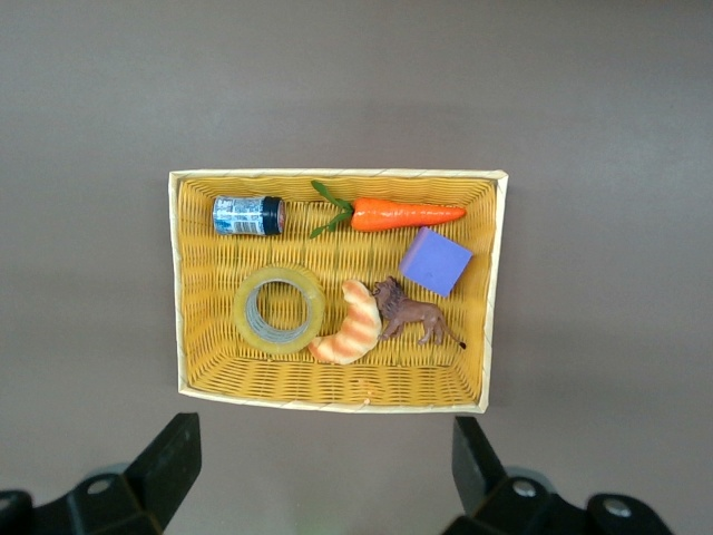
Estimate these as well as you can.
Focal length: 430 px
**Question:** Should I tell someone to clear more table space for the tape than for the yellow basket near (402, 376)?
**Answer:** no

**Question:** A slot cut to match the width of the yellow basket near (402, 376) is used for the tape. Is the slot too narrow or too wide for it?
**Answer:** too wide

